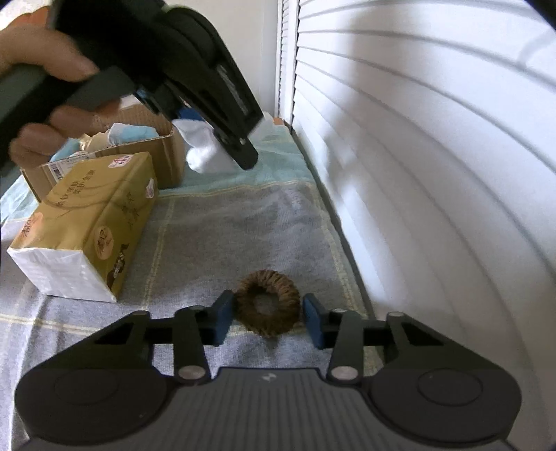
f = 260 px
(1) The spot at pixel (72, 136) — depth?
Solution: ~108 mm
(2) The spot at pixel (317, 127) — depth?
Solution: ~292 mm
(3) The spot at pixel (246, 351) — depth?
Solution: ~145 mm
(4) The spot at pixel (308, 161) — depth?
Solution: ~347 mm
